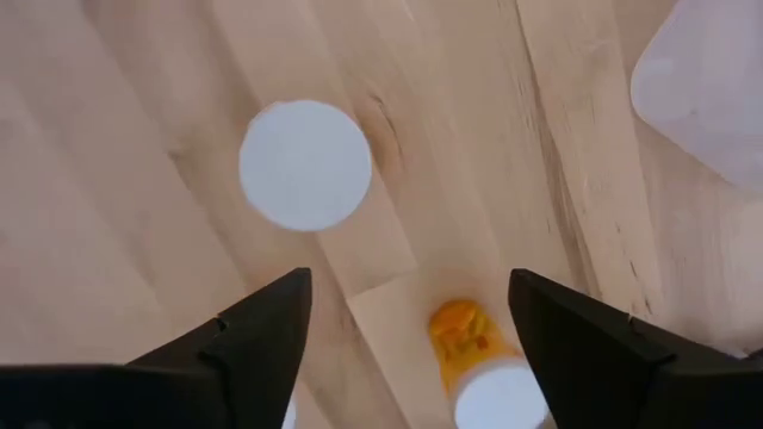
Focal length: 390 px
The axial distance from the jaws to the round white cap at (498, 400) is 3.8 cm.
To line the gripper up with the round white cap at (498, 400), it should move 4.4 cm right and 8.3 cm down.
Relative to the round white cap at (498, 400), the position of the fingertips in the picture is higher.
